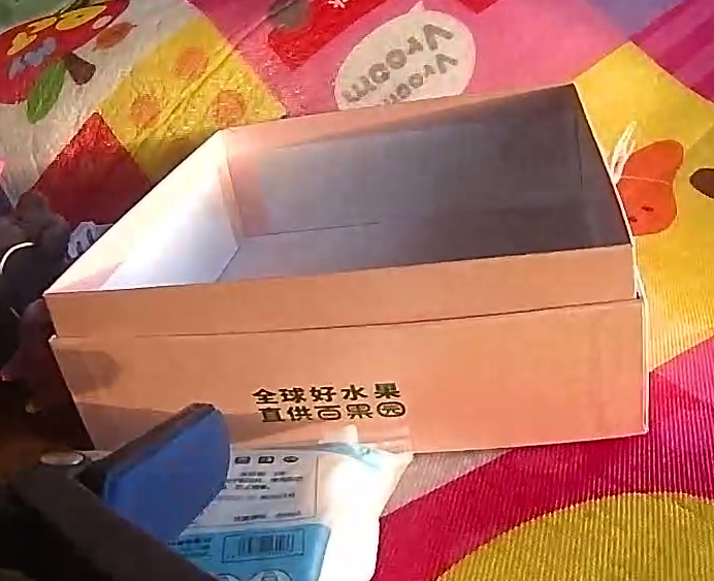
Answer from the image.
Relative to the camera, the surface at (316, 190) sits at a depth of 17 inches.
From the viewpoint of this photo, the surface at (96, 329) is 10 inches away.
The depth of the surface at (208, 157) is 16 inches.
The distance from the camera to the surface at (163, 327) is 10 inches.
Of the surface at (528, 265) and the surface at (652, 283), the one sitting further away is the surface at (652, 283).
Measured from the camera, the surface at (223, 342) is 10 inches away.
